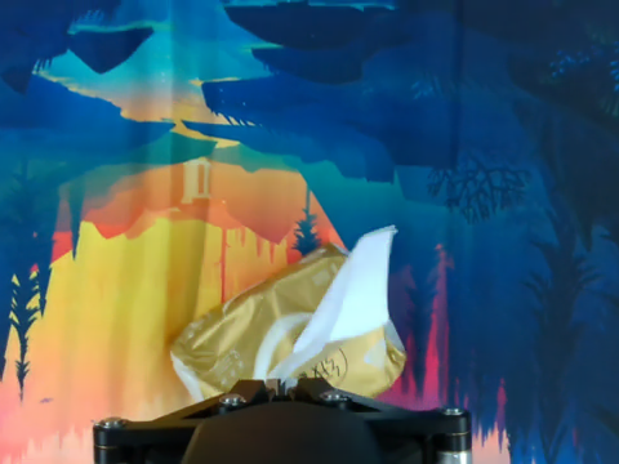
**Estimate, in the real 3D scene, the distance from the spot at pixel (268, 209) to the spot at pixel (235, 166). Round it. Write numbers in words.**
Four centimetres

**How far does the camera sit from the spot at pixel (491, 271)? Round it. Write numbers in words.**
Forty-three centimetres

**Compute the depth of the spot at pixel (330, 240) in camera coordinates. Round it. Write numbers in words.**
Forty-one centimetres

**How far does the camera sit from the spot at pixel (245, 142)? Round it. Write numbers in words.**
Forty centimetres

